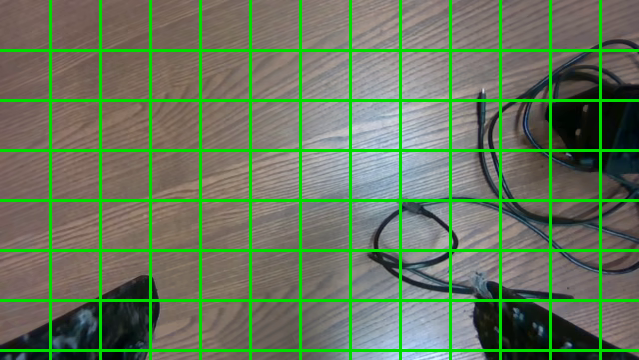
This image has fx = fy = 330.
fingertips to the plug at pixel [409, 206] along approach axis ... 0.261 m
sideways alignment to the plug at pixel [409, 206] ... 0.105 m to the right
